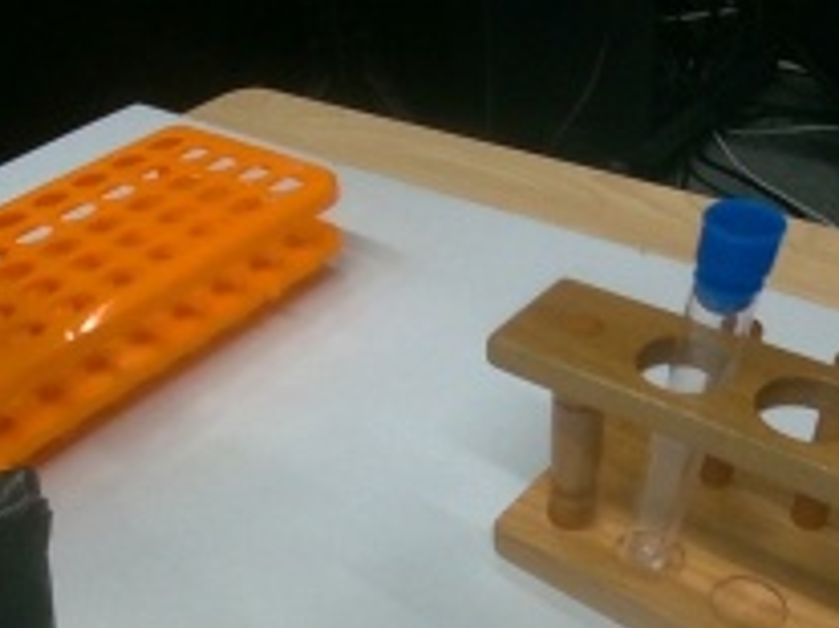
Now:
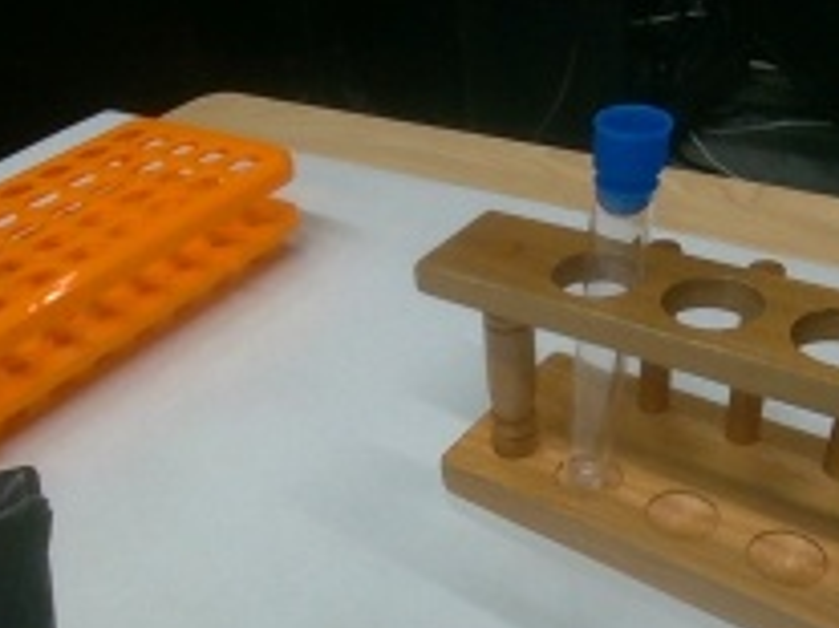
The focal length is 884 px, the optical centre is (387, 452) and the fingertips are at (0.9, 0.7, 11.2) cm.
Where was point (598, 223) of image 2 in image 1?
[694, 315]
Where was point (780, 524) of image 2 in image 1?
out of view
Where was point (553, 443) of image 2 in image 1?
[613, 515]
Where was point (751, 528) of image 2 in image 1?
[821, 625]
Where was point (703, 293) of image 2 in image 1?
[795, 392]
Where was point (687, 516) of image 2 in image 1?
[752, 606]
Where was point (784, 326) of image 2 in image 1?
out of view
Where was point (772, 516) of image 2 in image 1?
out of view
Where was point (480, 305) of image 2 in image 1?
[553, 386]
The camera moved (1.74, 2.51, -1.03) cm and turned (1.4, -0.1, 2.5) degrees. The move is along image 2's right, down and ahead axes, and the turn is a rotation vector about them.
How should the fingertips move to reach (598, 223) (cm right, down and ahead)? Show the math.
Match in image 1: (694, 315)
Lens distortion: small
Corrected for the turn = (694, 315) rotated by (-1.4, 0.1, -2.5) degrees = (689, 324)
Disparity in y = 324 − 223 = 101 px
Pixels from centre = 324 − 452 = -128 px
Depth = (focal length × move down − pixels from centre × move ahead) ÷ disparity = (884 × 2.51 − (-128) × (-1.03)) ÷ 101 = (2218.84 − 131.84) ÷ 101 = 2087 ÷ 101 = 20.7 cm
Right of the camera = (x − centre x) × depth ÷ focal length = (598 − 387) × 20.7 ÷ 884 = 4.9 cm
Down from the camera = (y − centre y) × depth ÷ focal length = (223 − 452) × 20.7 ÷ 884 = -5.4 cm
From the fingertips = (right, down, depth) − fingertips = (4.9, -5.4, 20.7) − (0.9, 0.7, 11.2) = (4.0, -6.1, 9.5) cm
Between the fingers? no
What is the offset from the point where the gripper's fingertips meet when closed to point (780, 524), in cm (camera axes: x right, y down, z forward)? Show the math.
Match in image 1: out of view, so can't triangulate
Depth ≈ 24.0 cm
Right of the camera = (x − centre x) × depth ÷ focal length = (780 − 387) × 24.0 ÷ 884 = 10.7 cm
Down from the camera = (y − centre y) × depth ÷ focal length = (524 − 452) × 24.0 ÷ 884 = 2.0 cm
From the fingertips = (right, down, depth) − fingertips = (10.7, 2.0, 24.0) − (0.9, 0.7, 11.2) = (9.8, 1.3, 12.8) cm
Between the fingers? no
